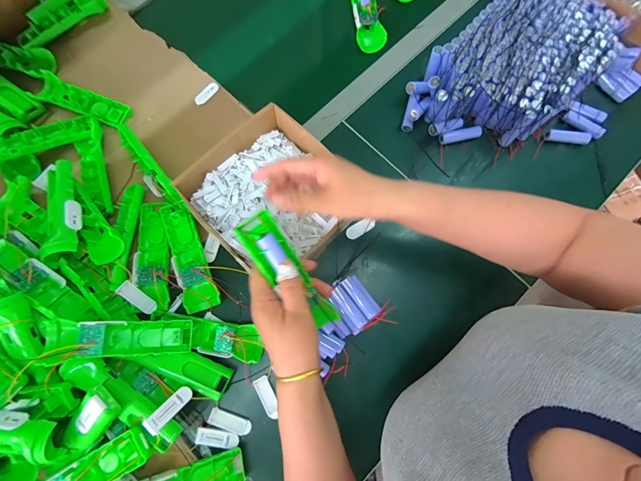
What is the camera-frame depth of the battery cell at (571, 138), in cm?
50.0
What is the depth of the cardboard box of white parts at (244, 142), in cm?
45.6
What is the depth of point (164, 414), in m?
0.37
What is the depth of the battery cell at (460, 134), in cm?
50.0
